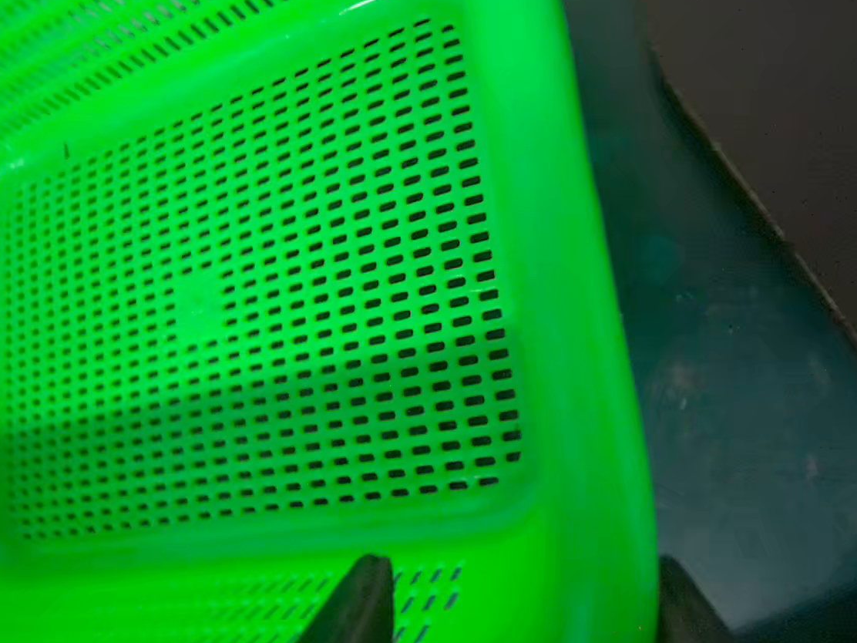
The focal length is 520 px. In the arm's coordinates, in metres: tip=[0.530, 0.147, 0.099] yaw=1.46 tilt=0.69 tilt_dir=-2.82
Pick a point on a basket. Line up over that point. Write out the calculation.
Basket: pixel (186, 321)
Spot straight below the gripper: (588, 502)
Error right in the picture ≈ -0.176 m
Error up in the picture ≈ 0.062 m
Picture right, in the arm's axes = (cos(yaw), sin(yaw)) = (cos(1.46), sin(1.46)) = (0.111, 0.994)
Picture up, in the arm's axes = (-sin(yaw), cos(yaw)) = (-0.994, 0.111)
Move = error right * picture right + error up * picture up = -0.176 * (0.111, 0.994) + 0.062 * (-0.994, 0.111) = (-0.081, -0.168) m
Target = tip + move = (0.530, 0.147) + (-0.081, -0.168) = (0.449, -0.021) m
Length of the move = sqrt((-0.081)^2 + (-0.168)^2) = 0.187 m
Lined up already (within 0.02 m)? 0.187 >= 0.02, so no
